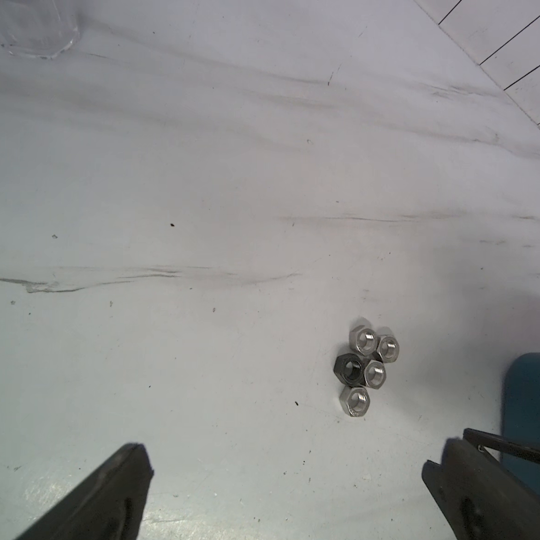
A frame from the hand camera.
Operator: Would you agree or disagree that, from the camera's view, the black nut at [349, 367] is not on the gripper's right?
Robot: Disagree.
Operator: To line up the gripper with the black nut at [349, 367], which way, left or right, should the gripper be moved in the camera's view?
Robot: Right.
